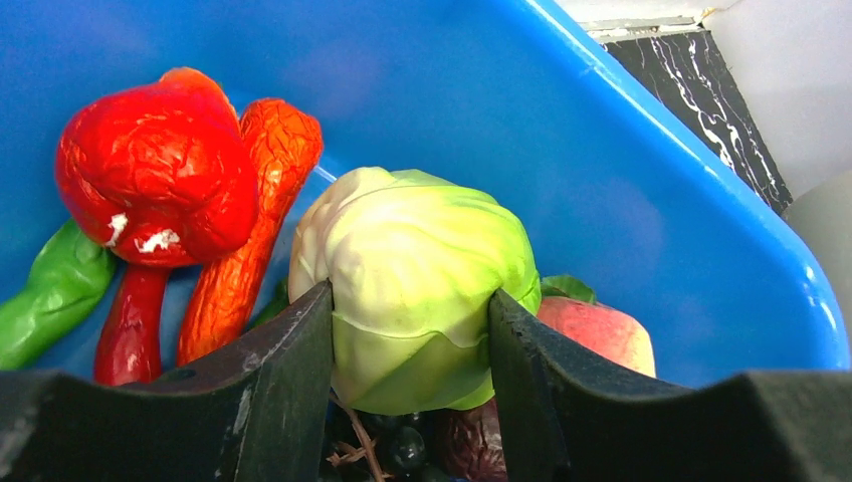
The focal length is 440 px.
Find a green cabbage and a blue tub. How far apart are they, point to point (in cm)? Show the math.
Green cabbage: pixel (417, 251), depth ≈ 13.3 cm
Blue tub: pixel (622, 181), depth ≈ 17.4 cm
Offset in the image plane ≈ 8.7 cm
Depth offset = 17.4 − 13.3 = 4.1 cm
Straight-line distance = √(offset in the image plane² + depth offset²) = √(8.7² + 4.1²) = 9.6 cm
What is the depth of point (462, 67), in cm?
16.0
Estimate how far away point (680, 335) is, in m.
0.21
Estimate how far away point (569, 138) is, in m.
0.17
